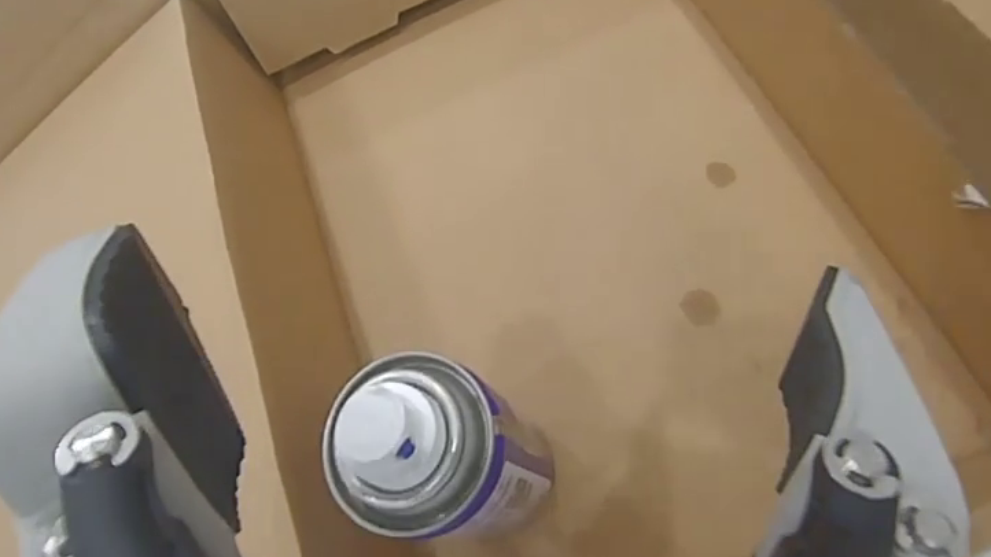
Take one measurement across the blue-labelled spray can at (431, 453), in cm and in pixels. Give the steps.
Actual size ≈ 4.3 cm
Edges: (355, 521), (496, 397)
Size in pixels = sqrt((496 - 355)^2 + (521 - 397)^2) = 188 px
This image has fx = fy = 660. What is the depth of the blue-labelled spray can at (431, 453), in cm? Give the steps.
Distance from the camera = focal length * actual size / size in pixels = 660 * 4.3 / 188 = 15.1 cm
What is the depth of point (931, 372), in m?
0.22
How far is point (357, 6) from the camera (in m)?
0.32
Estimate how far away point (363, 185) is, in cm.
30.5
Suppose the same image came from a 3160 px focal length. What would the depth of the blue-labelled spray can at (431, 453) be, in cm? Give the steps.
Distance from the camera = focal length * actual size / size in pixels = 3160 * 4.3 / 188 = 72.3 cm
